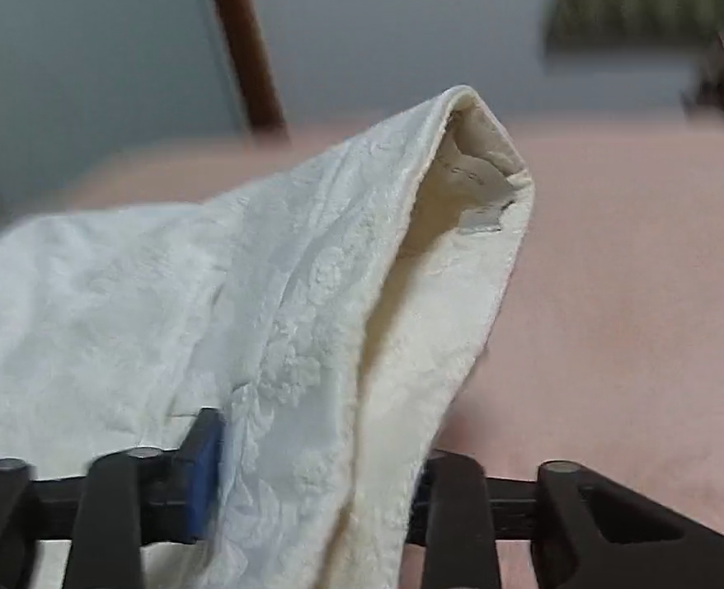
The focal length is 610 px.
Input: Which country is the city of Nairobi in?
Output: Nairobi is in Kenya.
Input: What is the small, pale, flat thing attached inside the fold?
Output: A fabric tag
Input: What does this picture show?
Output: It shows a folded piece of white patterned cloth between the jaws of a black gripper, with a blurry pink surface behind it.
Input: Tell me how far into the scene pixel [617, 432] sits, measured from the camera. (in cm) Answer in a sentence.
Output: The estimated depth of pixel [617, 432] from the camera is 23.8 cm.
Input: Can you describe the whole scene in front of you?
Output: My black gripper is at the bottom of the view, with a piece of white patterned fabric between its jaws. The fabric is folded over at the top, showing a cream underside with a small tag. Behind it are a blurry pinkish surface, a grey-blue background, a brown upright piece and something greenish at the top right.
Input: What's the range from the camera to the pink bed located at [703, 305] in cm? Answer in a sentence.
Output: The distance from the camera to the pink bed located at [703, 305] is 29.3 cm.
